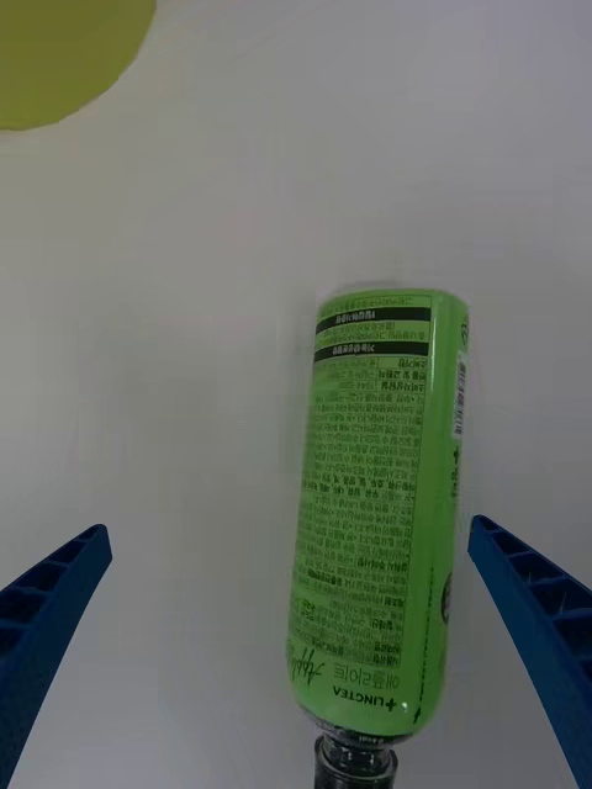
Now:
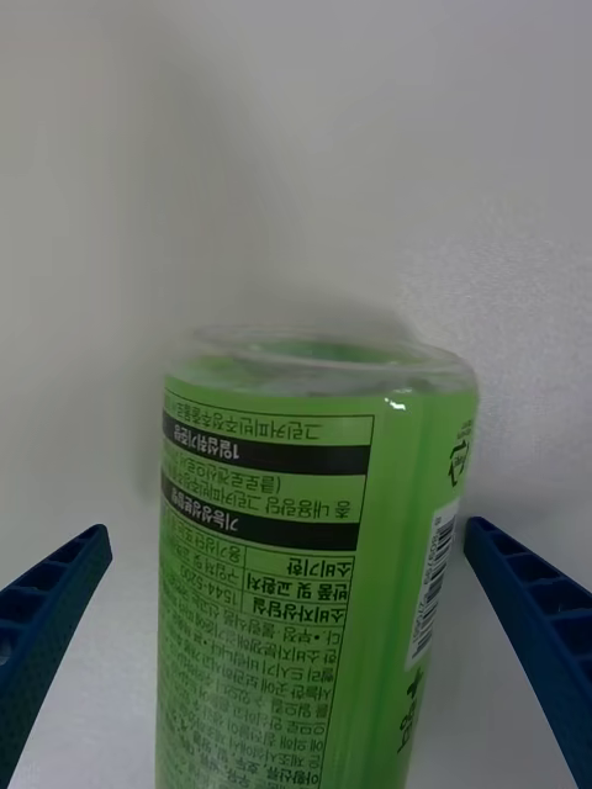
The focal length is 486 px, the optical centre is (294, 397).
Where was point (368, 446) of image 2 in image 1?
[430, 308]
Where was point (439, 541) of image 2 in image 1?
[460, 370]
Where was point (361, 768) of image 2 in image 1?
[436, 486]
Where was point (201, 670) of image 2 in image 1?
[350, 434]
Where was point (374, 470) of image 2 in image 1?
[433, 319]
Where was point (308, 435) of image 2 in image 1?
[406, 303]
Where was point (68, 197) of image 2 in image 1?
[240, 256]
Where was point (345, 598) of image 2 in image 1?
[424, 379]
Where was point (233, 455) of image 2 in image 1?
[372, 316]
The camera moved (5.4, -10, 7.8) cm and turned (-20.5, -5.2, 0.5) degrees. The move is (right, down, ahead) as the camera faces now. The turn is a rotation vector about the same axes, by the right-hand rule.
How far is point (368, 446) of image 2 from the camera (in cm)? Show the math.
In image 1: (430, 308)
Lens distortion: small
With the camera's turn undone = (430, 308) rotated by (20.5, 5.2, -0.5) degrees = (502, 98)
Parallax in y = 98 − 446 = -348 px
Pixels from centre = 98 − 397 = -299 px
Depth = (focal length × move down − pixels from centre × move ahead) / parallax = (486 × (-10) − (-299) × 7.8) / (-348) = (-4860 − (-2332.2)) / (-348) = -2527.8 / (-348) = 7.3 cm
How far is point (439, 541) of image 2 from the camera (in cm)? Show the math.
In image 1: (460, 370)
Lens distortion: small
With the camera's turn undone = (460, 370) rotated by (20.5, 5.2, -0.5) degrees = (529, 177)
Parallax in y = 177 − 541 = -364 px
Pixels from centre = 177 − 397 = -220 px
Depth = (focal length × move down − pixels from centre × move ahead) / parallax = (486 × (-10) − (-220) × 7.8) / (-364) = (-4860 − (-1716)) / (-364) = -3144 / (-364) = 8.6 cm
